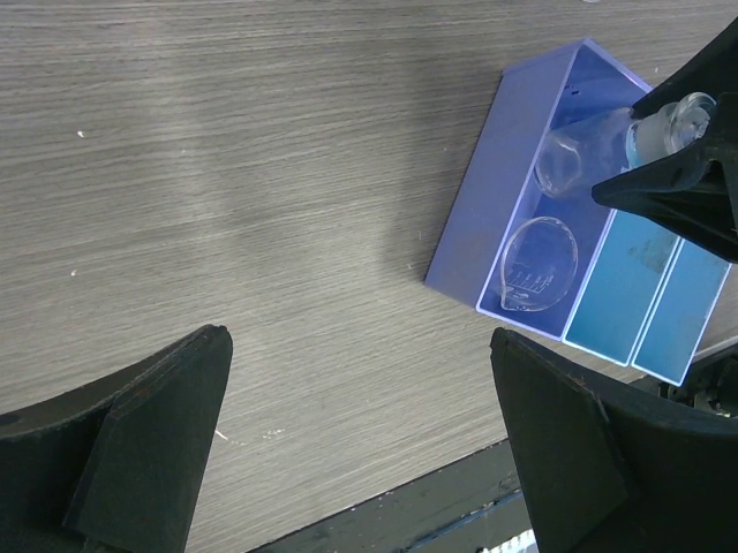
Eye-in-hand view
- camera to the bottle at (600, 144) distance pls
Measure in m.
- Looks like 0.246m.
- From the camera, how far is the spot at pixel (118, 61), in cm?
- It's roughly 23.0cm from the lens.
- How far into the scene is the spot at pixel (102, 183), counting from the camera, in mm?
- Around 238mm.
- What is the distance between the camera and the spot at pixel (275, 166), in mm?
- 272mm from the camera.
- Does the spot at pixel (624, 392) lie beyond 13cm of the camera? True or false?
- false
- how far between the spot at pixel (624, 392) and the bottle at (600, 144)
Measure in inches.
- They're about 7.8in apart.
